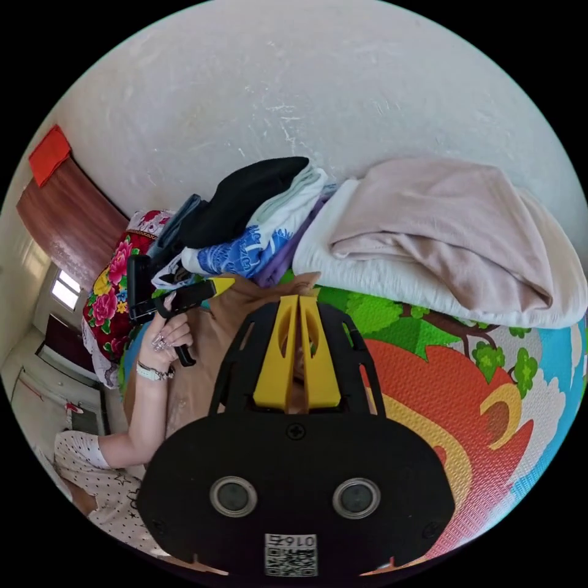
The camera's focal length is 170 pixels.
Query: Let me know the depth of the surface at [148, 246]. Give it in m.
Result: Approx. 0.685 m
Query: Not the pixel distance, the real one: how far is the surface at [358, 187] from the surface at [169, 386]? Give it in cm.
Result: Approx. 61.2 cm
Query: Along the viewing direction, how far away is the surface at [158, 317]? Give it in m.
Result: Approx. 0.217 m
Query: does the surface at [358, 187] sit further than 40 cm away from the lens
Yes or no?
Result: No
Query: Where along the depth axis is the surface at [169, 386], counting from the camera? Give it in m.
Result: Approx. 0.324 m
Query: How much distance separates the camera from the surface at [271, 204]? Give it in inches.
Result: Approx. 10.2 in
